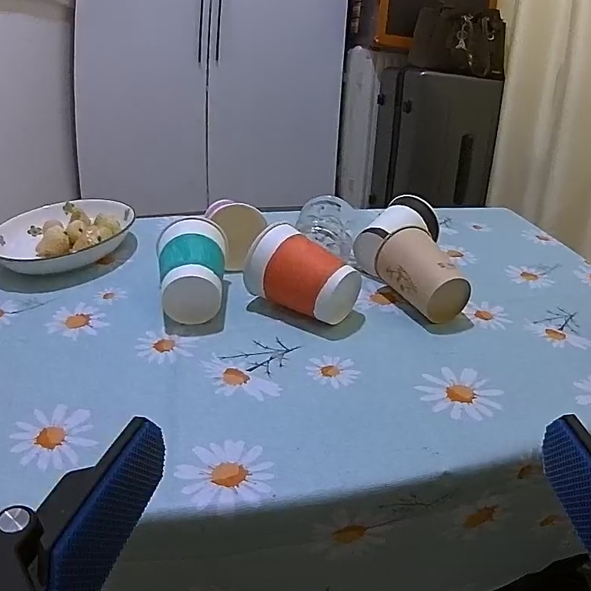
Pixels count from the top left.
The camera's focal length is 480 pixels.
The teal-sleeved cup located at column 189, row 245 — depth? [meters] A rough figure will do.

Approximately 0.42 meters.

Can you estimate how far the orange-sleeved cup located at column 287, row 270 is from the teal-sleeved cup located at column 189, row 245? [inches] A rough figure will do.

Somewhere around 4 inches.

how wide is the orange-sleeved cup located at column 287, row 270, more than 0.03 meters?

Yes

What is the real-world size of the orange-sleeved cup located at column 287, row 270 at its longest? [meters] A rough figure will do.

I make the orange-sleeved cup located at column 287, row 270 about 0.11 meters.

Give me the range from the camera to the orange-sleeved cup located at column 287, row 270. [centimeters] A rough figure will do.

Close to 42 centimeters.

